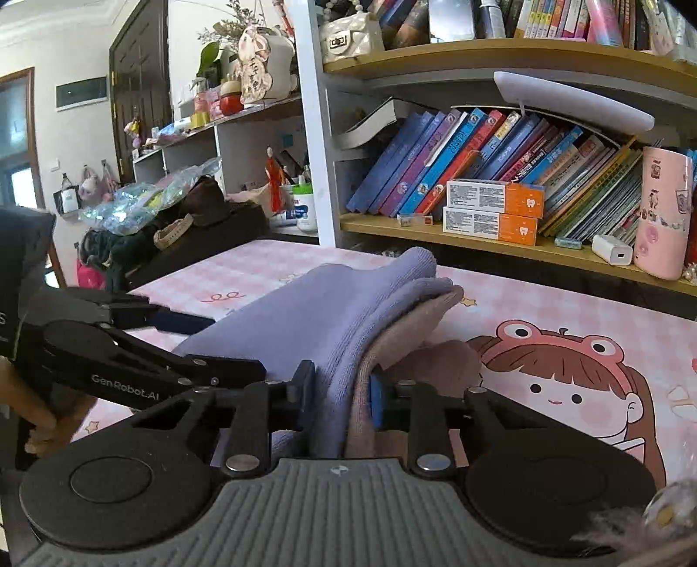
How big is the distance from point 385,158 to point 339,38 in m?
0.23

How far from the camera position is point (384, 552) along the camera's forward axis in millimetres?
35

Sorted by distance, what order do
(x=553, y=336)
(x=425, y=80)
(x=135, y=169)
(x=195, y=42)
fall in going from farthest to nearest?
(x=135, y=169) > (x=195, y=42) > (x=425, y=80) > (x=553, y=336)

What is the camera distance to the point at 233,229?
2.167ft

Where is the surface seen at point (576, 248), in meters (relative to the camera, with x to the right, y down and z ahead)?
(0.334, -0.059, 0.362)

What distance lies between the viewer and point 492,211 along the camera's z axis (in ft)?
1.34

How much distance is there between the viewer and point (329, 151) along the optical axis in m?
0.52

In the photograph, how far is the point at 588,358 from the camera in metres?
0.23

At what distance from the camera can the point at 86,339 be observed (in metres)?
0.12

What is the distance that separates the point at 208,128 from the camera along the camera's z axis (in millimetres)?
802

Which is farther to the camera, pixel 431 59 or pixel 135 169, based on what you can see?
pixel 135 169

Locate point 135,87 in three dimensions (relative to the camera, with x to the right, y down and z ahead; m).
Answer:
(-1.283, -1.292, 1.475)

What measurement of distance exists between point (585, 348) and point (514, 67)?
1.372ft

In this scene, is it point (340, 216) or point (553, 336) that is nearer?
point (553, 336)

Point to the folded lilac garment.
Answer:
[330,313]

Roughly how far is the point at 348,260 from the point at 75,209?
7.897 ft

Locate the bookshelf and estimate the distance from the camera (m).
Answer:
(480, 244), 0.427 m

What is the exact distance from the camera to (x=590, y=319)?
0.28m

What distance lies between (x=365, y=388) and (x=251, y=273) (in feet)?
1.35
